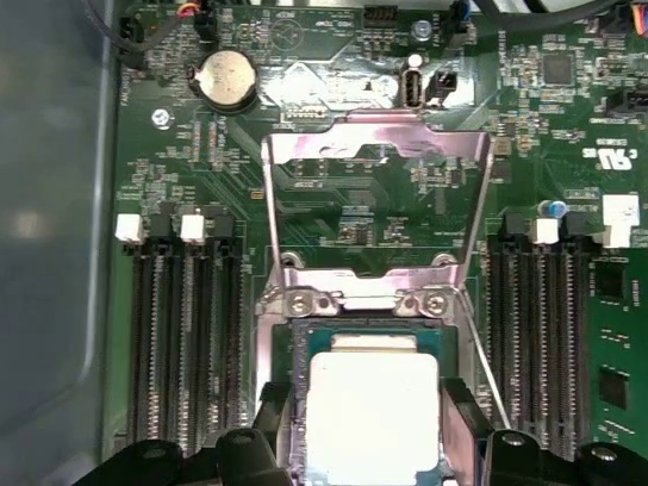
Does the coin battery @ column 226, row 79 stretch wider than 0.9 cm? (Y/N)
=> Y
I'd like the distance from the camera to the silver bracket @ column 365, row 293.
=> 16.4 cm
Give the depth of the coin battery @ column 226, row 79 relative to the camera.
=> 16.7 cm
